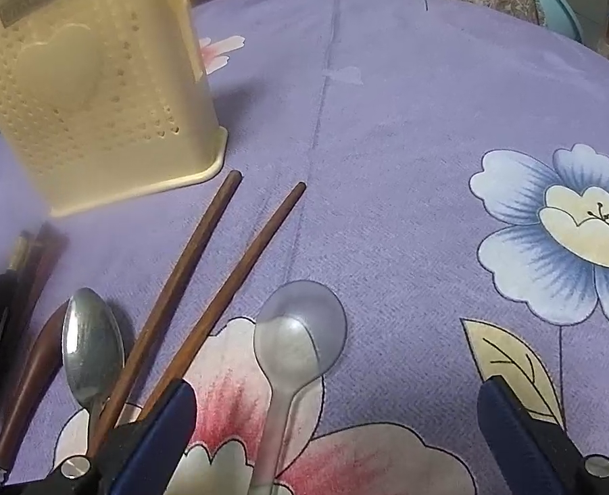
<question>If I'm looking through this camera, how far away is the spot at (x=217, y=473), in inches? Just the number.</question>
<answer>5.0</answer>
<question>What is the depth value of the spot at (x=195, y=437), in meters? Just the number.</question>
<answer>0.139</answer>
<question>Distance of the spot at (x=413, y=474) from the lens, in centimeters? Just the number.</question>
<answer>11.6</answer>
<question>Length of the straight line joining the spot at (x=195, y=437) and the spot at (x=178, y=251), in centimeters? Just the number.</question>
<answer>10.0</answer>
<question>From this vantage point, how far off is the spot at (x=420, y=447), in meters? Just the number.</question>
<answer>0.122</answer>
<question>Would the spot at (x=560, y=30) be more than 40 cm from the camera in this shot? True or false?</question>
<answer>True.</answer>
